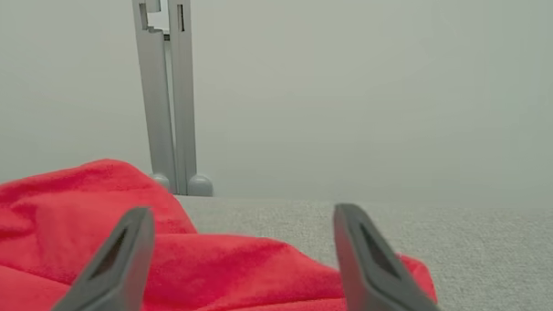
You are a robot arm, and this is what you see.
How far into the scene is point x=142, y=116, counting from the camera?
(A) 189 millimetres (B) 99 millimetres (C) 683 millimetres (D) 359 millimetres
(C)
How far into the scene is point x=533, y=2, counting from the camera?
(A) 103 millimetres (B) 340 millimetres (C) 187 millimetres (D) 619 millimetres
(D)
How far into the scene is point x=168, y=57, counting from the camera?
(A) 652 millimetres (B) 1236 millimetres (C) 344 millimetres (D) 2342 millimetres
(A)
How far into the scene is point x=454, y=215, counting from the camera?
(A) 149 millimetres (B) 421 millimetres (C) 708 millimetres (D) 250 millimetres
(B)
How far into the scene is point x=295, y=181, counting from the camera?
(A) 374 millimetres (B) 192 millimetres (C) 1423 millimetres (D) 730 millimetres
(D)
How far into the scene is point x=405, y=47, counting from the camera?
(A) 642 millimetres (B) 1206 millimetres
(A)
